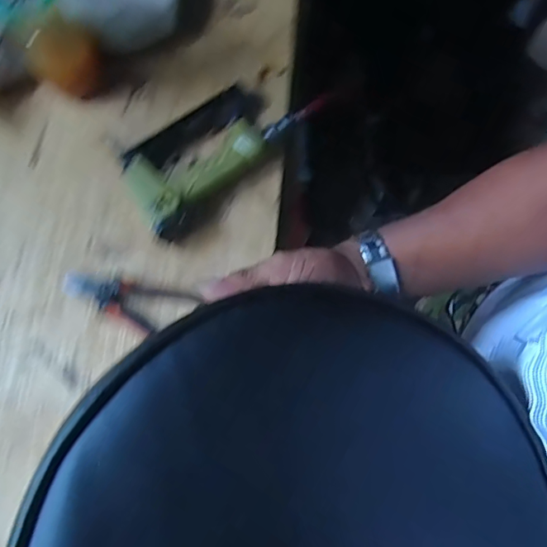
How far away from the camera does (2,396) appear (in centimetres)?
51.3

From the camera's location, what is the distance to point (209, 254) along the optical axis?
55.6 centimetres

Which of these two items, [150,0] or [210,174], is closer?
[210,174]

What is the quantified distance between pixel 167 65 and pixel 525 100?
121.7 centimetres

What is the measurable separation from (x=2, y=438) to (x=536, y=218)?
0.556m

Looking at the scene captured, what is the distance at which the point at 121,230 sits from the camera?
0.560m

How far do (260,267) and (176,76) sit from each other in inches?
16.11

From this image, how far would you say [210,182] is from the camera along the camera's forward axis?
548 mm

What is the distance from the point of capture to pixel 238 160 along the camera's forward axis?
21.55 inches

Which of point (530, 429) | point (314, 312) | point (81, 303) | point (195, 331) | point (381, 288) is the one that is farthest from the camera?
point (81, 303)

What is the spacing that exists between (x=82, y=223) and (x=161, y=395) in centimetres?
40.3

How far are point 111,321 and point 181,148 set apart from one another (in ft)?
0.744

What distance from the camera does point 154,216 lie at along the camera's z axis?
526 mm

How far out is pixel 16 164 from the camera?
1.926ft

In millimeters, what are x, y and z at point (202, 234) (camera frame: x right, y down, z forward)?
(-85, -47, 563)

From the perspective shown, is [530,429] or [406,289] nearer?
[530,429]

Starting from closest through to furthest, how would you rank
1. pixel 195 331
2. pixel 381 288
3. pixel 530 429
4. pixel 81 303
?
pixel 195 331 → pixel 530 429 → pixel 381 288 → pixel 81 303

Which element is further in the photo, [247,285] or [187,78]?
[187,78]

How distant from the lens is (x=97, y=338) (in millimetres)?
522

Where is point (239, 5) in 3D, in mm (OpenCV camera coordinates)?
(-47, -369, 641)

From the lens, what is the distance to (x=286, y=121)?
0.570m

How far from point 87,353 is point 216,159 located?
10.40 inches

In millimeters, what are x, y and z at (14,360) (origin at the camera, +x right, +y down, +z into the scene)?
(-290, 97, 520)
